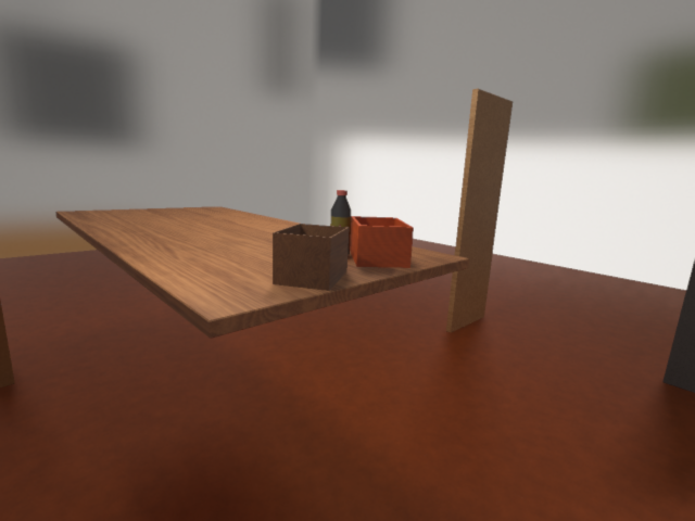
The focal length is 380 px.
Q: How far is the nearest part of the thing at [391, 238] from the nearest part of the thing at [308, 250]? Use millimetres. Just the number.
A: 59
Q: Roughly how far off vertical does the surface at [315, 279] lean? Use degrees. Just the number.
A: 0
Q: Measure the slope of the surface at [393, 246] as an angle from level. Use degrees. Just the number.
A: 90
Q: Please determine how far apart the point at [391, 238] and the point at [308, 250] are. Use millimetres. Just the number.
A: 271
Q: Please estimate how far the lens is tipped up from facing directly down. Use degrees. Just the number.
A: 77
